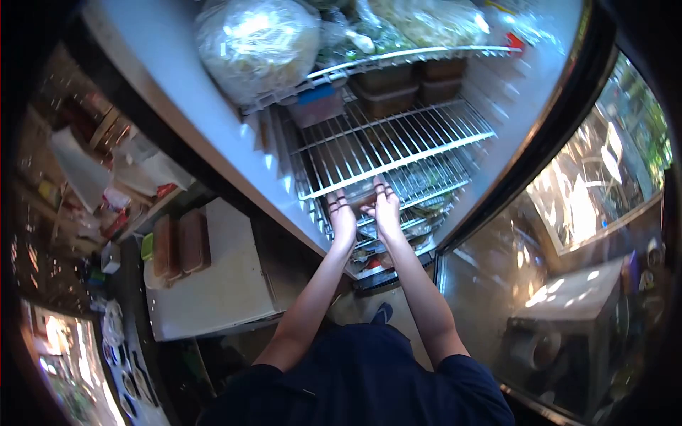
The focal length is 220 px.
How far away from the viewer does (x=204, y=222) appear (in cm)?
79.4

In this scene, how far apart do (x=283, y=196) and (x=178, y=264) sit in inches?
28.32

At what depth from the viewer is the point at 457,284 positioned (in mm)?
1092

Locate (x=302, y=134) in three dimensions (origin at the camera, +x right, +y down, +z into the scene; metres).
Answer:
(-0.094, -0.188, 0.458)

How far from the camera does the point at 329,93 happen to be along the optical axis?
36.3 centimetres

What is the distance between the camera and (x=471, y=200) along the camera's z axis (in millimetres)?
626

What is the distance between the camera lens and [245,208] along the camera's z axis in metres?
0.232

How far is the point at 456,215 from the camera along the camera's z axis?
2.563ft

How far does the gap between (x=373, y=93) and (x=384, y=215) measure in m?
0.246

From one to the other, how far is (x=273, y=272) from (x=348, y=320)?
34.03 inches

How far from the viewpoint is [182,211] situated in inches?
29.60

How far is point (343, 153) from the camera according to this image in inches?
16.37

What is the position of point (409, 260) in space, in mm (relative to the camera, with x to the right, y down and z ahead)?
(129, 83, 417)

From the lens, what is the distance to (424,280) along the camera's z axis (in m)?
0.403

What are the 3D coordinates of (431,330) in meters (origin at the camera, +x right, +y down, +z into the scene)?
(0.179, 0.228, 0.380)
